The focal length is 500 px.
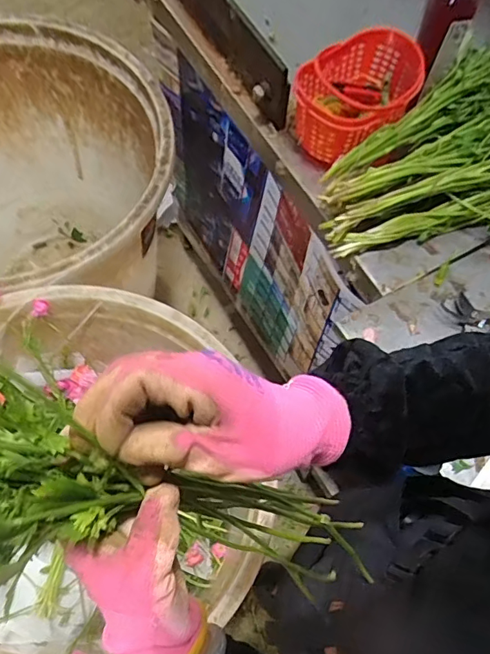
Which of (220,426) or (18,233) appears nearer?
(220,426)

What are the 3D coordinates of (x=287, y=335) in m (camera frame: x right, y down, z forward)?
(0.101, 0.036, 1.224)

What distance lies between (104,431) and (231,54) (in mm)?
918

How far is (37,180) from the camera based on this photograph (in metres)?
1.70

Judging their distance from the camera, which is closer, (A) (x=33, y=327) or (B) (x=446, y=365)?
(B) (x=446, y=365)

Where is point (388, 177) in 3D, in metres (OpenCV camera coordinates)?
(0.213, -0.203, 0.819)

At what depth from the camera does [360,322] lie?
75.0 cm

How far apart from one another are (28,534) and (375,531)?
0.39m

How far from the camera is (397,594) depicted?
38.0 centimetres

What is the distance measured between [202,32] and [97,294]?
49.9cm

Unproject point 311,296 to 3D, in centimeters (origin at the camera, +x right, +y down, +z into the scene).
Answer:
(13.1, -4.4, 103.6)

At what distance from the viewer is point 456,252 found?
0.84 metres

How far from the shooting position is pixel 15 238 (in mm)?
1759

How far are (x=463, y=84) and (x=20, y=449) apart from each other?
92.7 centimetres

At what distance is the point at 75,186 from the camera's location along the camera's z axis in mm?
1725

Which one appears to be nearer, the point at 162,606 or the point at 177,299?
the point at 162,606

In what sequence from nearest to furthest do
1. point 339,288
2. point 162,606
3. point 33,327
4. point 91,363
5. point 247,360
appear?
point 162,606 → point 339,288 → point 33,327 → point 91,363 → point 247,360

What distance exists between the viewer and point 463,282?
2.607ft

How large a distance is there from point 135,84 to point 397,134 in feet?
2.54

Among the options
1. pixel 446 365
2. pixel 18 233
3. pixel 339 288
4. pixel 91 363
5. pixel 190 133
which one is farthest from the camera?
pixel 18 233

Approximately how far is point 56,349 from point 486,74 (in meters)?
0.91

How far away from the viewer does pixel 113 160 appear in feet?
5.26

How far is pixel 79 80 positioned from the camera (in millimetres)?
1505
